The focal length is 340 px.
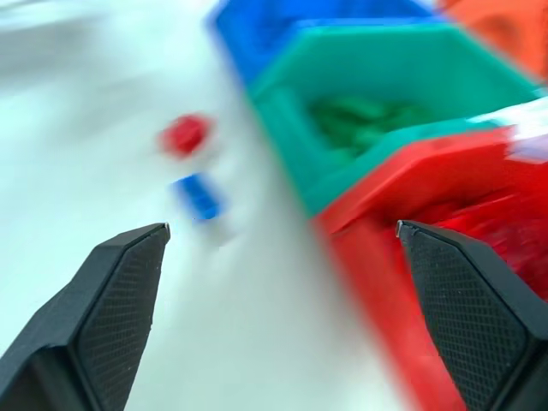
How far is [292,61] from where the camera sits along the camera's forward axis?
232 mm

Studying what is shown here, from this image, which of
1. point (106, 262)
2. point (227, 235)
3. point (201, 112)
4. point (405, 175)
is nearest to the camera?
point (106, 262)

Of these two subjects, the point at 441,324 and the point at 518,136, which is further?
the point at 518,136

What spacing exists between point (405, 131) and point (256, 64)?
13.0cm

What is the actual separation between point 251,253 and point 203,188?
0.051 meters

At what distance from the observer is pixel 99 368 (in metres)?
0.061

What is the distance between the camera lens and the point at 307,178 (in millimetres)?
202

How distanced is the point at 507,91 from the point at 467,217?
11.8cm

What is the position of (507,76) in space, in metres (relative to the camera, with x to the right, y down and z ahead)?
(0.167, -0.090, 0.236)

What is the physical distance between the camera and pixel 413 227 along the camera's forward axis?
0.309 feet

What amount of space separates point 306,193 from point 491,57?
0.178 m

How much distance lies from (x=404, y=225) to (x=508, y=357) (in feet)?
0.150

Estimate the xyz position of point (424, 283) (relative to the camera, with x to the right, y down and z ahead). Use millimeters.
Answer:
(40, 21, 88)

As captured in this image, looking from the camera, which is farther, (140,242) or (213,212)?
(213,212)

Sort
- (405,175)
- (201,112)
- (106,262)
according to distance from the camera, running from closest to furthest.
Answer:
(106,262)
(405,175)
(201,112)

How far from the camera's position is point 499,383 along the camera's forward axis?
0.201 ft

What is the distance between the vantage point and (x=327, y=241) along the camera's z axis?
0.608 ft

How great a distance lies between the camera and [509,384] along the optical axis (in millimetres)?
60

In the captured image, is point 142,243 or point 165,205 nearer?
point 142,243

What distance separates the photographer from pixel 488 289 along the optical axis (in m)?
0.064

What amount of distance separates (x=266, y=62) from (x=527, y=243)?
7.81 inches

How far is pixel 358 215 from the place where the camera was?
0.175 metres

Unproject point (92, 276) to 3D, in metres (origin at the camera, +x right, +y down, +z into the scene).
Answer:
(-0.035, 0.014, 0.066)
